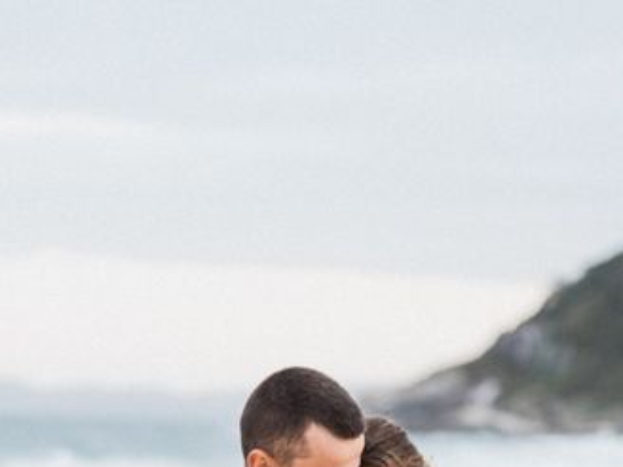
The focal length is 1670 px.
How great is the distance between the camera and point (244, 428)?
134 inches

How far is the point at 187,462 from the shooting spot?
40579 mm

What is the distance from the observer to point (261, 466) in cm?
335

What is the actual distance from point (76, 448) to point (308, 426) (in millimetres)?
53102

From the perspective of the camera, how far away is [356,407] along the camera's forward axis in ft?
11.0

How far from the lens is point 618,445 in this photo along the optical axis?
53844mm

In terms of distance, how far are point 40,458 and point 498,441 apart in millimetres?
45345

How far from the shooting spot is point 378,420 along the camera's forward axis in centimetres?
359

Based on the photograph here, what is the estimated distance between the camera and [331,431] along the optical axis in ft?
10.9

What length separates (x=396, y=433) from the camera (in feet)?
11.7

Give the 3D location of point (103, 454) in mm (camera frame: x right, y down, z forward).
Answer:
(-6177, 6577, 49477)

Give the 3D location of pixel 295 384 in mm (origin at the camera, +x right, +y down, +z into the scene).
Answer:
(-32, 303, 3340)

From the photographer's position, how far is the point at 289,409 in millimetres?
3331

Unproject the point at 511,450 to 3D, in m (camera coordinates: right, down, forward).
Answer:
(6.59, 7.16, 54.60)

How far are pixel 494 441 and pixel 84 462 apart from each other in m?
43.8
